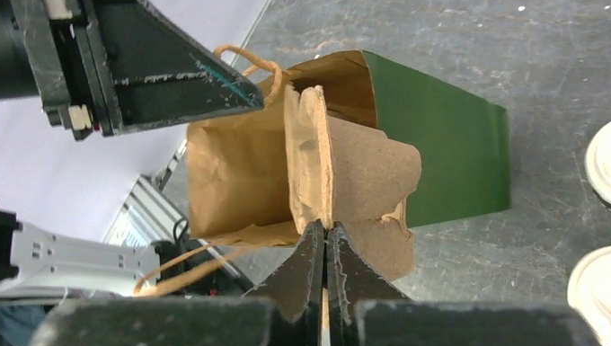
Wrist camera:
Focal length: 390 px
Q: Straight-line distance, the spot at pixel column 593, row 96 to the spot at pixel column 577, row 70?
A. 6.9 centimeters B. 4.0 centimeters
A: B
Q: How far is the spot at pixel column 219, row 223 from me, looking through this camera?
A. 14.3 centimeters B. 27.3 centimeters
A: B
Q: How much distance separates the camera from the spot at pixel column 593, row 96?
A. 80.8 centimeters B. 44.3 centimeters C. 147.2 centimeters D. 24.3 centimeters
A: B
Q: How much distance lies between the spot at pixel column 525, row 19 and the spot at pixel column 543, row 6, point to point?
A. 2.6 centimeters B. 1.4 centimeters
A: A
Q: depth check: the spot at pixel column 543, row 6 beyond the spot at pixel column 364, row 42?
A. No B. Yes
A: A
Q: Give me the range from the camera to the spot at pixel column 577, row 70.
A. 46.0 centimeters B. 69.4 centimeters
A: A
Q: What's the camera's distance to the spot at pixel column 525, row 19?
A. 51.1 centimeters B. 88.4 centimeters
A: A
Q: In the actual world, the spot at pixel column 219, row 223 is how far from the spot at pixel column 528, row 50?
A. 31.6 centimeters B. 46.3 centimeters
A: B
